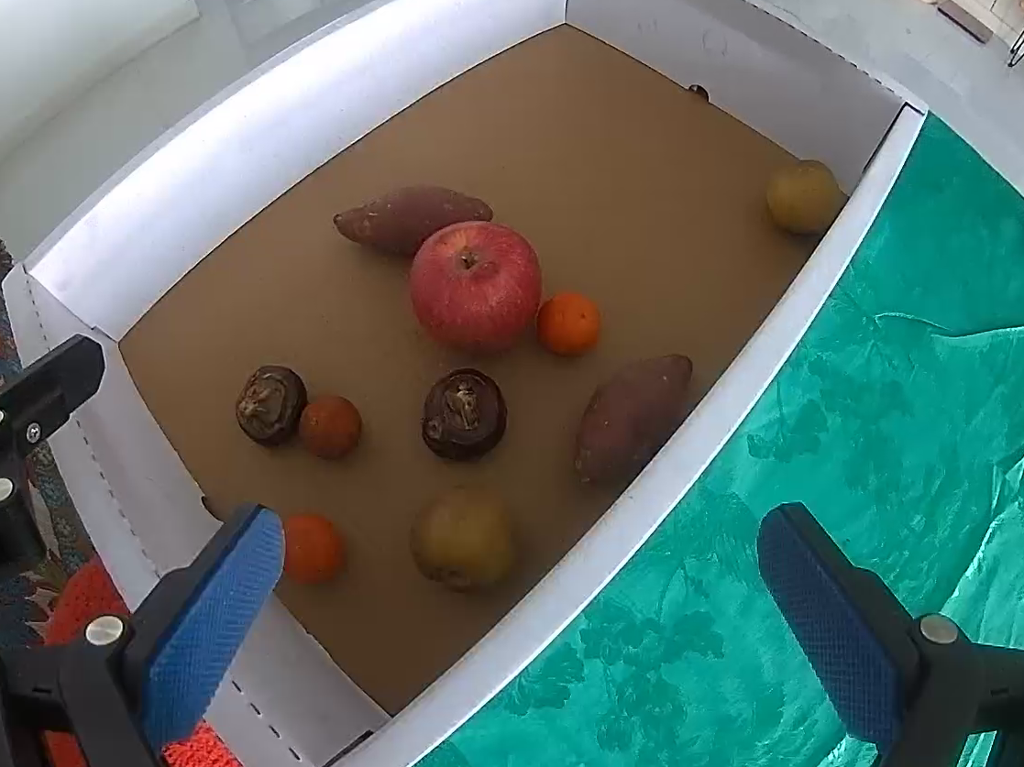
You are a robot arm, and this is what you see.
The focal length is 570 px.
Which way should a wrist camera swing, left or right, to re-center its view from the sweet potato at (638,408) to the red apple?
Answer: left
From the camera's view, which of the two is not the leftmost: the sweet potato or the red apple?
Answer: the sweet potato
